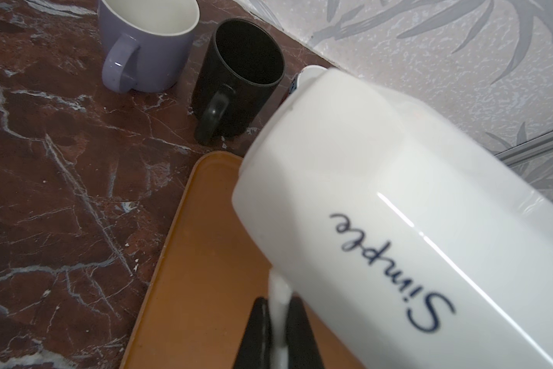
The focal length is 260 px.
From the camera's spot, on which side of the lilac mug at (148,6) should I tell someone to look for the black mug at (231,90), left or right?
Right
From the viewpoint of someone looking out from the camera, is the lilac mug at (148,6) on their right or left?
Left
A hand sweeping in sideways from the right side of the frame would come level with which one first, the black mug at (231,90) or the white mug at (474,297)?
The white mug
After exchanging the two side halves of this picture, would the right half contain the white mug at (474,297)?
No
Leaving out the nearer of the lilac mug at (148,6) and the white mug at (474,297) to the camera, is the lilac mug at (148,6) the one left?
Yes
